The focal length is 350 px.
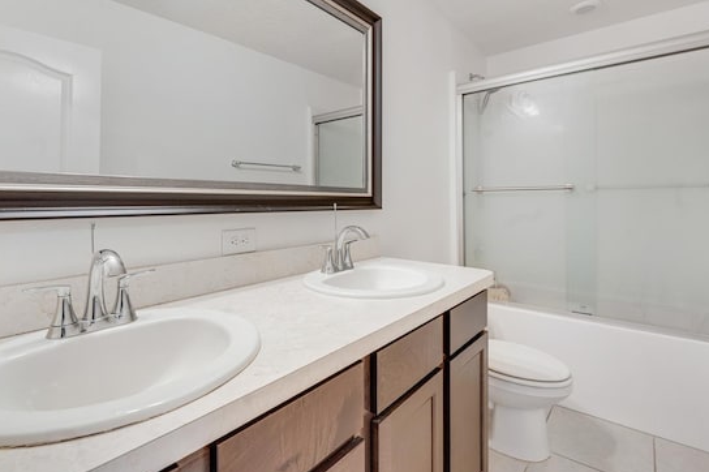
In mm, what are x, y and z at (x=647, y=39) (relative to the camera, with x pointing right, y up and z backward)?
(1861, 1253, -2226)

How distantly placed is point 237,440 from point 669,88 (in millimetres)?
2442

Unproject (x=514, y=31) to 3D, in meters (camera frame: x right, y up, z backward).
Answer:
(1.09, 1.40, -2.38)

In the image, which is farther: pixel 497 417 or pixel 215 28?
pixel 497 417

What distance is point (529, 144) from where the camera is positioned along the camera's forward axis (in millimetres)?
2196

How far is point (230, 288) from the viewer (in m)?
1.03

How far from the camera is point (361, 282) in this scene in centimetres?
133

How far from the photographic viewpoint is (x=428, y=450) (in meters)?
0.94

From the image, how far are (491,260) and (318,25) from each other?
5.75ft

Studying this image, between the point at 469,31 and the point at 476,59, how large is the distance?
28 centimetres

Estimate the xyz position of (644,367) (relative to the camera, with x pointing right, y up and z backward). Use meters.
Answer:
(1.38, -0.62, -1.71)

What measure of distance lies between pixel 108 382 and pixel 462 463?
3.31 feet

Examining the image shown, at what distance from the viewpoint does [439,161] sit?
2.21 m

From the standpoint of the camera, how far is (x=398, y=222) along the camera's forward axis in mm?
1811

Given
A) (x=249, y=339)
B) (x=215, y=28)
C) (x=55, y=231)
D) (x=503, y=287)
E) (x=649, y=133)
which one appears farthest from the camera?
(x=503, y=287)

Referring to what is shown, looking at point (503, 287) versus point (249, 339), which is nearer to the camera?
point (249, 339)

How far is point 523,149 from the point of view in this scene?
2.22 metres

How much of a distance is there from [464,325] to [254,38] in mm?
1132

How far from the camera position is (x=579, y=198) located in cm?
206

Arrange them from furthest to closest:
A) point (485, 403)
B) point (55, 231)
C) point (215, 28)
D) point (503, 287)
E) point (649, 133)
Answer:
point (503, 287)
point (649, 133)
point (485, 403)
point (215, 28)
point (55, 231)

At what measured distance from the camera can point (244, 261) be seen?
1069 mm

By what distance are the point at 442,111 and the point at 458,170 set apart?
1.28ft
